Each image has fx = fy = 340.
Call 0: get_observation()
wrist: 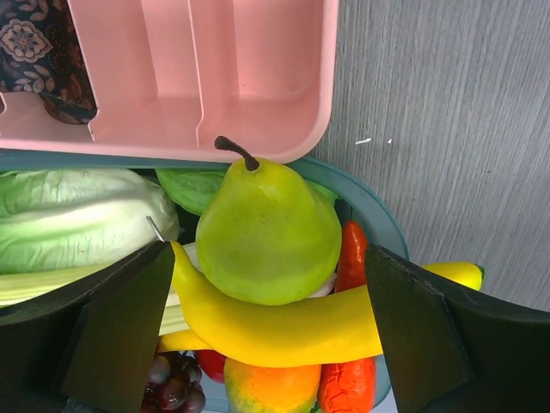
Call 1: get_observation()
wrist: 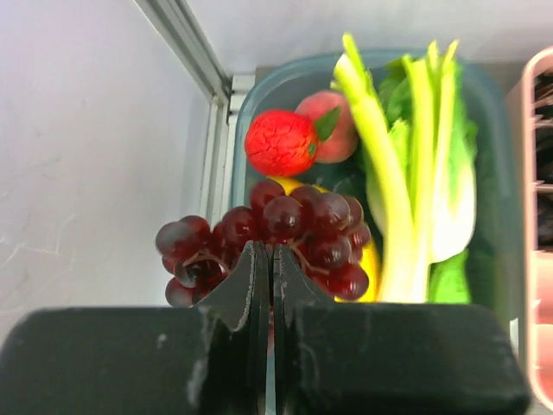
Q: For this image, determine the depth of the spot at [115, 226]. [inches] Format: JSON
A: {"answer_in": 10.4}
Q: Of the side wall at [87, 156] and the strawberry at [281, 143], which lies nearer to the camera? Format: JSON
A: {"answer": "side wall"}
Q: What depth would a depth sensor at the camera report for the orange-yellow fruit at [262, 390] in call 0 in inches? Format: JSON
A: {"answer_in": 8.2}
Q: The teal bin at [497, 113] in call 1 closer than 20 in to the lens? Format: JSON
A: {"answer": true}
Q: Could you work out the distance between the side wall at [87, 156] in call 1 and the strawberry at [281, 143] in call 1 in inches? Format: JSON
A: {"answer_in": 6.0}
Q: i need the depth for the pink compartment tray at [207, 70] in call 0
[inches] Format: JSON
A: {"answer_in": 6.7}
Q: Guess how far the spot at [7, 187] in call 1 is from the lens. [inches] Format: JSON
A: {"answer_in": 6.8}
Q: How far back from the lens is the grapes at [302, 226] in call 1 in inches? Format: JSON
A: {"answer_in": 6.2}
